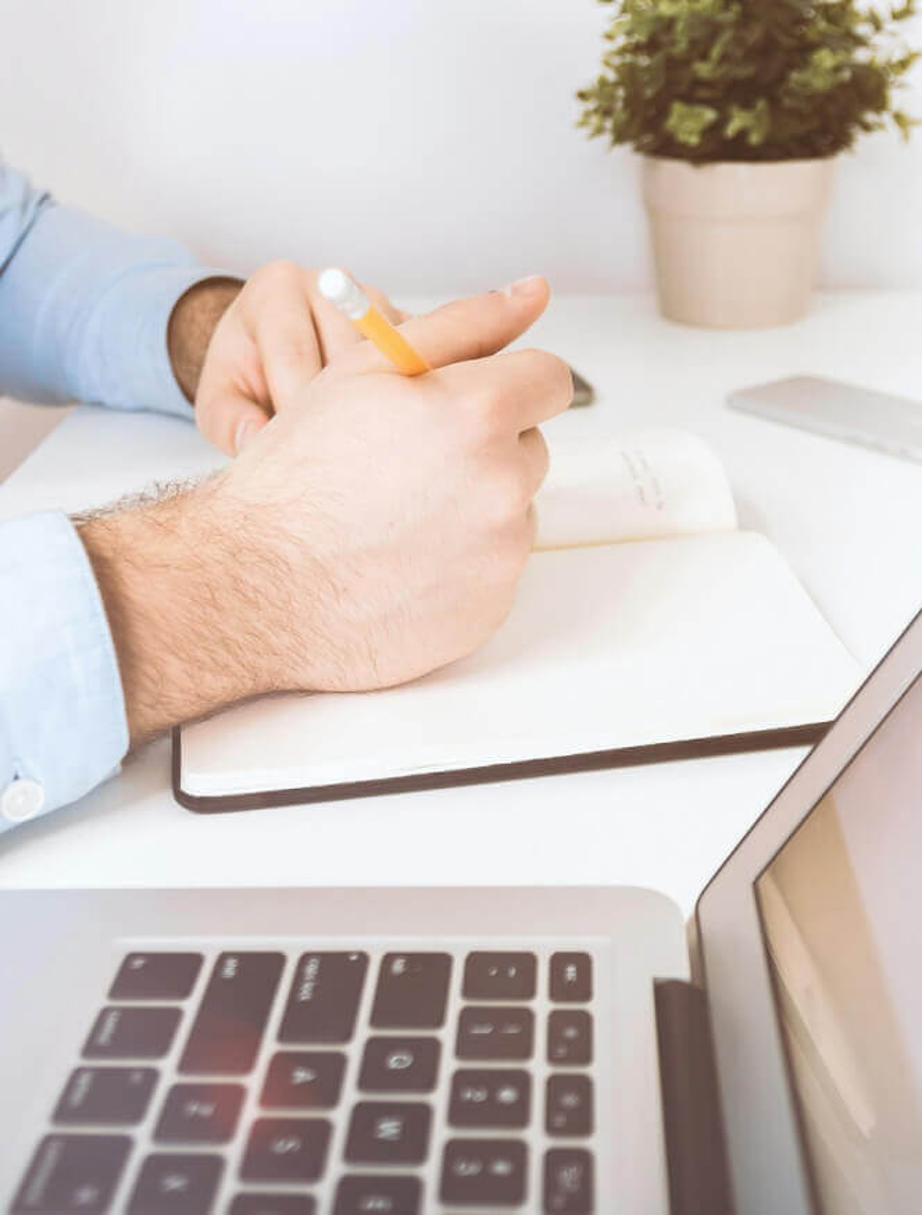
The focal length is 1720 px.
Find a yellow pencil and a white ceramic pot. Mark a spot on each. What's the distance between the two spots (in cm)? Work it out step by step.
Yellow pencil: pixel (371, 321), depth ~ 49.5 cm
White ceramic pot: pixel (736, 238), depth ~ 84.8 cm
Offset in the image plane ~ 19.0 cm
Depth offset = 84.8 - 49.5 = 35.3 cm
Total distance = sqrt(offset in the image plane**2 + depth offset**2) = sqrt(19.0**2 + 35.3**2) = 40.1 cm
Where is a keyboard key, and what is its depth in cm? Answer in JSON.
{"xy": [232, 1015], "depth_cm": 37.8}
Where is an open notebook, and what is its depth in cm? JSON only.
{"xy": [568, 653], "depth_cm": 51.7}
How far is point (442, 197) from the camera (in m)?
0.99
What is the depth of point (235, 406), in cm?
65.8
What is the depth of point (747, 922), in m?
0.40
